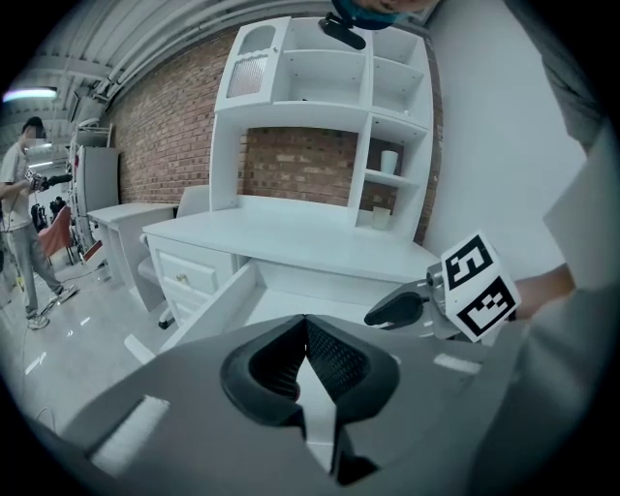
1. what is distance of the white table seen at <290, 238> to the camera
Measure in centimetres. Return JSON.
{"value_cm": 39.8}
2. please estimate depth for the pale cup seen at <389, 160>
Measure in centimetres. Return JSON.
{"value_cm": 55.8}
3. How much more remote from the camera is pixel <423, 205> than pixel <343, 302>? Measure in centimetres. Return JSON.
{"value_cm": 43.7}
